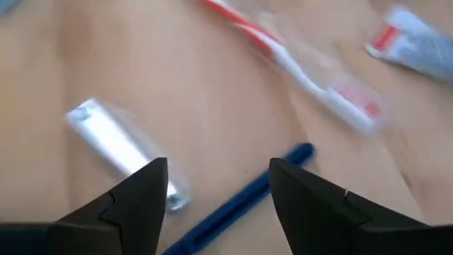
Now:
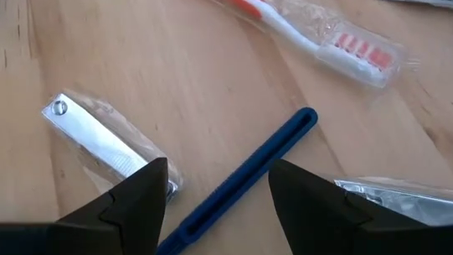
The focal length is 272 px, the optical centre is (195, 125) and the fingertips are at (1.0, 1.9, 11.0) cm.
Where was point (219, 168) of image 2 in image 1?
[226, 186]
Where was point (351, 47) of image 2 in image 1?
[349, 96]
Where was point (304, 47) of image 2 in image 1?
[310, 90]
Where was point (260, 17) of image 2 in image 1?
[274, 57]
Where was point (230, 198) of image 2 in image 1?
[237, 213]
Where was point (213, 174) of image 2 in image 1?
[220, 190]
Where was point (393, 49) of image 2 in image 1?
[383, 103]
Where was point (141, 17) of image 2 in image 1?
[164, 37]
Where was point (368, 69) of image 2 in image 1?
[362, 117]
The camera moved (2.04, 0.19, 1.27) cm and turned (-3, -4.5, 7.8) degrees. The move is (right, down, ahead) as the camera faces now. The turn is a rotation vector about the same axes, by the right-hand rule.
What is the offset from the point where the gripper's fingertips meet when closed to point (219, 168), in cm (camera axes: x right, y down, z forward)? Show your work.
In image 1: (226, 186)
Lens distortion: small
With the camera's turn undone = (226, 186) rotated by (3, 4.5, -7.8) degrees = (255, 166)
Parallax in x = 255 − 219 = 36 px
Pixels from centre = 255 − 195 = 60 px
Depth = (focal length × move right − pixels from centre × move ahead) / parallax = (272 × 2.04 − 60 × 1.27) / 36 = (554.88 − 76.2) / 36 = 478.68 / 36 = 13.3 cm
Right of the camera = (x − centre x) × depth / focal length = (219 − 195) × 13.3 / 272 = 1.2 cm
Down from the camera = (y − centre y) × depth / focal length = (168 − 125) × 13.3 / 272 = 2.1 cm
Offset = (right, down, depth) − fingertips = (1.2, 2.1, 13.3) − (1.0, 1.9, 11.0) = (0.2, 0.2, 2.3) cm
Between the fingers? no
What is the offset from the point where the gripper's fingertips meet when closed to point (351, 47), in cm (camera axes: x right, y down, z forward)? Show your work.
In image 1: (349, 96)
Lens distortion: small
With the camera's turn undone = (349, 96) rotated by (3, 4.5, -7.8) degrees = (373, 56)
Parallax in x = 373 − 351 = 22 px
Pixels from centre = 373 − 195 = 178 px
Depth = (focal length × move right − pixels from centre × move ahead) / parallax = (272 × 2.04 − 178 × 1.27) / 22 = (554.88 − 226.06) / 22 = 328.82 / 22 = 14.9 cm
Right of the camera = (x − centre x) × depth / focal length = (351 − 195) × 14.9 / 272 = 8.5 cm
Down from the camera = (y − centre y) × depth / focal length = (47 − 125) × 14.9 / 272 = -4.3 cm
Offset = (right, down, depth) − fingertips = (8.5, -4.3, 14.9) − (1.0, 1.9, 11.0) = (7.5, -6.2, 3.9) cm
Between the fingers? no
